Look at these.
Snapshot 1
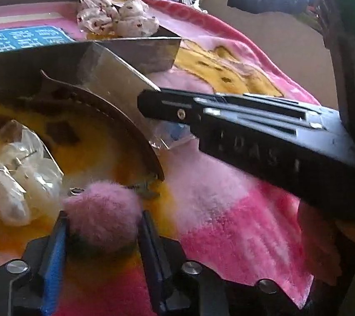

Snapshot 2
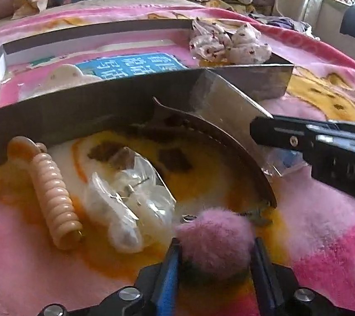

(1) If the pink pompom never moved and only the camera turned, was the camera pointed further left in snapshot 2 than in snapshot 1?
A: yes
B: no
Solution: A
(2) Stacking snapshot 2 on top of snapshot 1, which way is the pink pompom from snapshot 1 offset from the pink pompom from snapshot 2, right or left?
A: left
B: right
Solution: A
